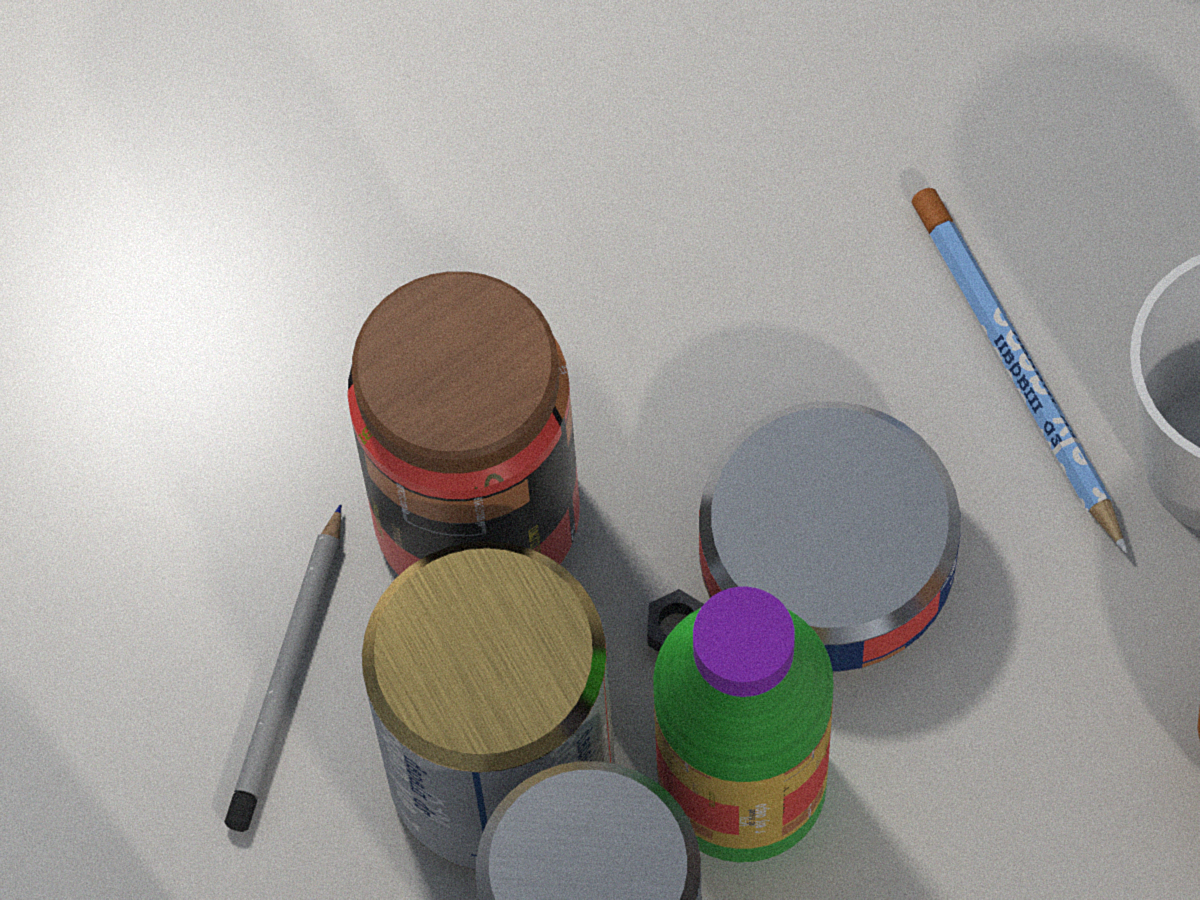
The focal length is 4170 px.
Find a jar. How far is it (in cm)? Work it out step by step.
Location: (463, 420)
Endpoints: (448, 271), (471, 541)
Span in pixels = sqrt((471 - 448)^2 + (541 - 271)^2) = 271 px
True span ≈ 8.8 cm
Depth = focal length * true span / span in pixels = 4170 * 8.8 / 271 = 135.4 cm
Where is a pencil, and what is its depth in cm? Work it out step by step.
Location: (1017, 361)
Endpoints: (920, 190), (1126, 552)
Span in pixels = sqrt((1126 - 920)^2 + (552 - 190)^2) = 417 px
True span ≈ 14.6 cm
Depth = focal length * true span / span in pixels = 4170 * 14.6 / 417 = 146.0 cm
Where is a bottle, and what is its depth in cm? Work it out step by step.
Location: (744, 724)
Endpoints: (655, 724), (830, 724)
Span in pixels = 830 - 655 = 175 px
True span ≈ 5.3 cm
Depth = focal length * true span / span in pixels = 4170 * 5.3 / 175 = 126.3 cm
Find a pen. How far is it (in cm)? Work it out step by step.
Location: (284, 676)
Endpoints: (234, 830), (340, 505)
Span in pixels = sqrt((340 - 234)^2 + (830 - 505)^2) = 342 px
True span ≈ 11.7 cm
Depth = focal length * true span / span in pixels = 4170 * 11.7 / 342 = 142.7 cm
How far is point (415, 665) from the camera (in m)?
1.255
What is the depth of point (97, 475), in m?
1.402
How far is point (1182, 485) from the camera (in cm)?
134.4
